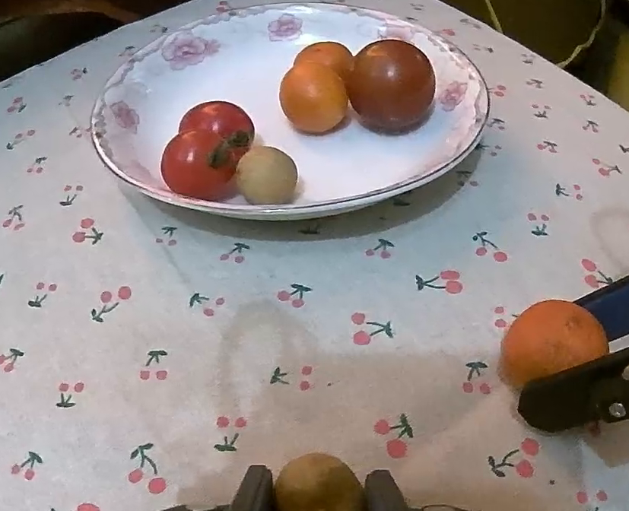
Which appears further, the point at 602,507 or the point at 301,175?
the point at 301,175

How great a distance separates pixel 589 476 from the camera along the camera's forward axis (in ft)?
0.510

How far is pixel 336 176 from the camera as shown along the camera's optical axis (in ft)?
0.794

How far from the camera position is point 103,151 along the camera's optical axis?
21.8cm

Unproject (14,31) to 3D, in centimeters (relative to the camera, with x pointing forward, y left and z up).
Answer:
(36.9, 22.7, 18.1)

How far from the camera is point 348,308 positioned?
0.666ft

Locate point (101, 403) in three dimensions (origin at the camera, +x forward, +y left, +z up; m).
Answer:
(0.178, 0.073, -0.048)

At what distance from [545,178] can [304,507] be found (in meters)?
0.193

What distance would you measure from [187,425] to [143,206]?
0.355ft

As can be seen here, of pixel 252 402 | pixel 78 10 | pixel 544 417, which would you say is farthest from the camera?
pixel 78 10

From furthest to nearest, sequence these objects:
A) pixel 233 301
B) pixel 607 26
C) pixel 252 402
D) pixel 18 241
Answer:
pixel 607 26
pixel 18 241
pixel 233 301
pixel 252 402

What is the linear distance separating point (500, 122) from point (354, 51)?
8.9cm

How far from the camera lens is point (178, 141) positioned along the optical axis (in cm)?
21.2

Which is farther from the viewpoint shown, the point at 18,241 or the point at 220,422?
the point at 18,241

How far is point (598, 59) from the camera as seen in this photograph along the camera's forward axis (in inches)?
26.86

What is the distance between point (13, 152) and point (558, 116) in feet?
0.978

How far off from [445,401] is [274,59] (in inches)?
8.40

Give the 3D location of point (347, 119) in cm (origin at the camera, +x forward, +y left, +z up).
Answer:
(26.9, -1.6, 6.6)

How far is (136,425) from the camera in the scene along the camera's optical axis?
173 millimetres

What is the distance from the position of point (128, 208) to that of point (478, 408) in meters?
0.166

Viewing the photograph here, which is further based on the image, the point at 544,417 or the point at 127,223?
the point at 127,223

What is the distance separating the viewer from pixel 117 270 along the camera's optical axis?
0.218 meters

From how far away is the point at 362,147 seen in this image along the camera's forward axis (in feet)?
0.838
